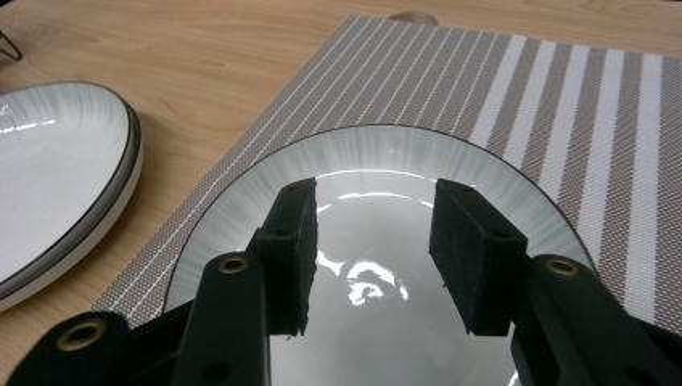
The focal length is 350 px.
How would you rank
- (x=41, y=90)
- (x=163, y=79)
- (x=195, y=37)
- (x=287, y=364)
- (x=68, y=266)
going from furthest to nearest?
(x=195, y=37), (x=163, y=79), (x=41, y=90), (x=68, y=266), (x=287, y=364)

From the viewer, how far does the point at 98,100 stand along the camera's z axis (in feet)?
0.83

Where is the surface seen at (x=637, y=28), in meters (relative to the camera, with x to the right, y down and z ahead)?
(0.232, -0.128, 0.271)

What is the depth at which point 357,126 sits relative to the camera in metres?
0.20

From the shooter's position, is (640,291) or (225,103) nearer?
(640,291)

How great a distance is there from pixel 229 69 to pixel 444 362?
284 mm

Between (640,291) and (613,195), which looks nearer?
(640,291)

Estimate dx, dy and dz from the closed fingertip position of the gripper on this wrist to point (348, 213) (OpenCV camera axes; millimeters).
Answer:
(-4, 5, 83)

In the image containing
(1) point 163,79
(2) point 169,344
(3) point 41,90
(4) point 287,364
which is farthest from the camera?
(1) point 163,79

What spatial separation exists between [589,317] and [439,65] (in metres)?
0.25

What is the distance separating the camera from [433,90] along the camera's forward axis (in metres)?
0.26

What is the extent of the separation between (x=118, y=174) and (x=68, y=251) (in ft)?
0.15

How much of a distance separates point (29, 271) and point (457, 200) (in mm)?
197

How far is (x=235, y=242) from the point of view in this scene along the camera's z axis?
18.2 cm

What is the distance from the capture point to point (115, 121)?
0.25 metres

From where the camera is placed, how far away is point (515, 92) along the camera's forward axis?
24.7 cm

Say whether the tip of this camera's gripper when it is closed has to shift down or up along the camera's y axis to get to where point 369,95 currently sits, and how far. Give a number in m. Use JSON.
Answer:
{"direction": "up", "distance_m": 0.079}

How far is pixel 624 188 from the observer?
0.624ft

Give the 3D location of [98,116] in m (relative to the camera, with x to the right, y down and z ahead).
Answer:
(-0.178, -0.056, 0.256)

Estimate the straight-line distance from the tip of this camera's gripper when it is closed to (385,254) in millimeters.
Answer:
75

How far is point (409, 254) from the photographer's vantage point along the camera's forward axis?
0.18m

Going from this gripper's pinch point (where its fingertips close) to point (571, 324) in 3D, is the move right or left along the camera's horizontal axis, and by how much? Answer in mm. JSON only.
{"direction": "right", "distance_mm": 27}

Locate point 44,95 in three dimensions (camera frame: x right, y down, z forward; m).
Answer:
(-0.223, -0.073, 0.261)

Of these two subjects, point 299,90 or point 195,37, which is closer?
point 299,90

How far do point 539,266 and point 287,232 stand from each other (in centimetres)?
5.2

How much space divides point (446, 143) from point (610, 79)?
0.15 meters

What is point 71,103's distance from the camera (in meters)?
0.26
